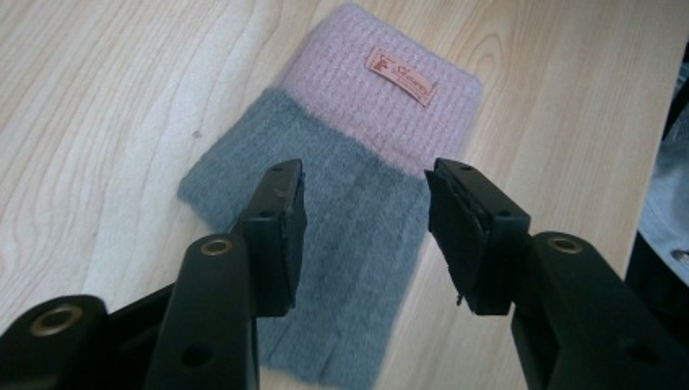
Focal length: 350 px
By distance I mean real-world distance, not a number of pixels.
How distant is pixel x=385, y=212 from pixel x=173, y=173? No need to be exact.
4 inches.

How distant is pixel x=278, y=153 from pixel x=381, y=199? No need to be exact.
2 inches.

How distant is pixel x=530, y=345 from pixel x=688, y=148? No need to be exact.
10 inches.

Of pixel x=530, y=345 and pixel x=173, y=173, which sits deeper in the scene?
Pixel x=173, y=173.

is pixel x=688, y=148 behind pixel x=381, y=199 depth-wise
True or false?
True.

